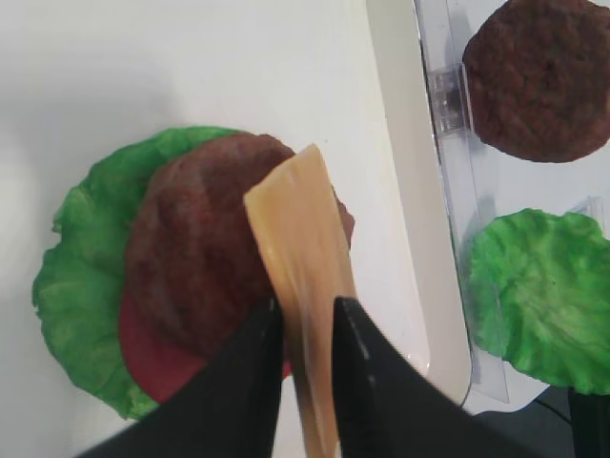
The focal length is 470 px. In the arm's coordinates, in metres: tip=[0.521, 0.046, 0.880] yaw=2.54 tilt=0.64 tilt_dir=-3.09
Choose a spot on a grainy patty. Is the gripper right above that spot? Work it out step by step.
Grainy patty: pixel (537, 61)
Where the gripper would land: (258, 296)
Offset right in the picture ≈ 0.160 m
Offset up in the picture ≈ 0.101 m
Picture right, in the arm's axes = (cos(yaw), sin(yaw)) = (cos(2.54), sin(2.54)) = (-0.824, 0.566)
Picture up, in the arm's axes = (-sin(yaw), cos(yaw)) = (-0.566, -0.824)
Move = offset right * picture right + offset up * picture up = 0.160 * (-0.824, 0.566) + 0.101 * (-0.566, -0.824) = (-0.189, 0.007) m
New position = tip + move = (0.521, 0.046) + (-0.189, 0.007) = (0.332, 0.053) m
Distance to move = sqrt((-0.189)^2 + 0.007^2) = 0.189 m
Lined up (within 0.02 m)? 0.189 >= 0.02, so no
